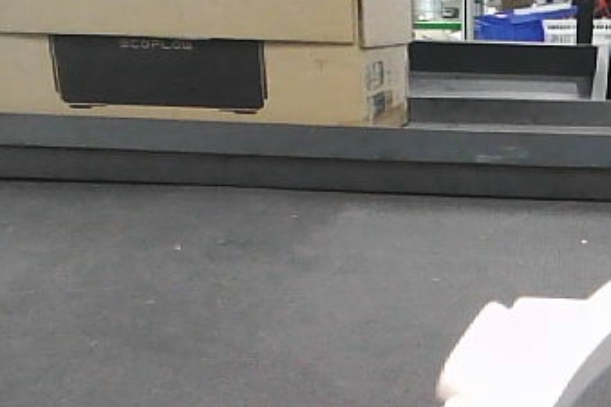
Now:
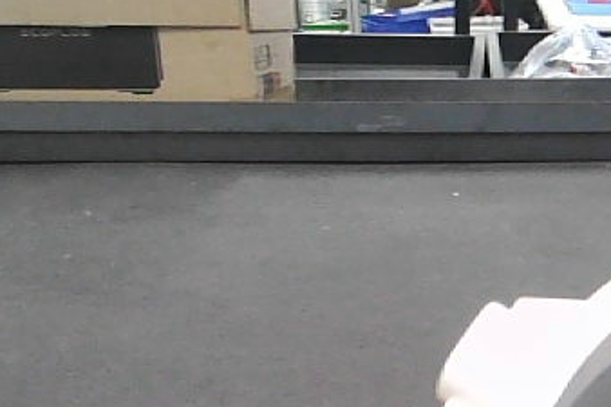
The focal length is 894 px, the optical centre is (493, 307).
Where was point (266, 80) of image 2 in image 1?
[377, 100]
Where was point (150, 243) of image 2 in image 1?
[242, 288]
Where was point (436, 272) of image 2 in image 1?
hidden
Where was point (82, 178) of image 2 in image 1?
[176, 203]
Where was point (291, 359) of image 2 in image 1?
out of view
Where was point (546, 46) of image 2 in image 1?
out of view
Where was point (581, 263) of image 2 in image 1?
out of view
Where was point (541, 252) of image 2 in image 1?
out of view
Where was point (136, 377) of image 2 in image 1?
out of view
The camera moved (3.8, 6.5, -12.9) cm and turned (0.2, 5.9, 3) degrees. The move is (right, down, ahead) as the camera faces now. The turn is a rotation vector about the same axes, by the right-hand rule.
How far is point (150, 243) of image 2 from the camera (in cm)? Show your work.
Same point in image 1: (242, 288)
Lens distortion: small
With the camera's turn undone = (242, 288) rotated by (-0.2, -5.9, -3) degrees = (139, 307)
Parallax in y = 307 − 243 = 64 px
Pixels from centre = 307 − 307 = 0 px
Depth = (focal length × move down − pixels from centre × move ahead) ÷ parallax = (894 × 6.5 − 0 × (-12.9)) ÷ 64 = (5811 − 0) ÷ 64 = 5811 ÷ 64 = 90.8 cm
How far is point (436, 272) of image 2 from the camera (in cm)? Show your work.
Same point in image 1: hidden, so can't triangulate
Depth by eye ≈ 86.1 cm
